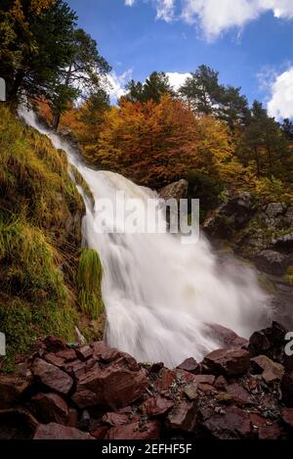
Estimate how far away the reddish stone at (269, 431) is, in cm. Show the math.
Endpoints: (257, 431), (281, 431)
Actual size ≈ 23.1 cm
Size in the image = 281 - 257 = 24 px
Focal length ≈ 310 px
Depth = focal length · actual size / size in the image = 310 · 23.1 / 24 = 298.4 cm
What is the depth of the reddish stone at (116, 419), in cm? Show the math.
Endpoints: (101, 419), (128, 419)
Actual size ≈ 25.5 cm
Size in the image = 128 - 101 = 27 px
Depth = focal length · actual size / size in the image = 310 · 25.5 / 27 = 292.8 cm
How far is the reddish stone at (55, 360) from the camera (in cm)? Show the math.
Endpoints: (45, 354), (64, 365)
Actual size ≈ 24.3 cm
Size in the image = √((64 - 45)² + (365 - 354)²) = 22 px
Depth = focal length · actual size / size in the image = 310 · 24.3 / 22 = 342.4 cm
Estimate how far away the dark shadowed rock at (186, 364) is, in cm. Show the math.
Endpoints: (179, 365), (199, 371)
Actual size ≈ 29.2 cm
Size in the image = √((199 - 179)² + (371 - 365)²) = 21 px
Depth = focal length · actual size / size in the image = 310 · 29.2 / 21 = 431.0 cm
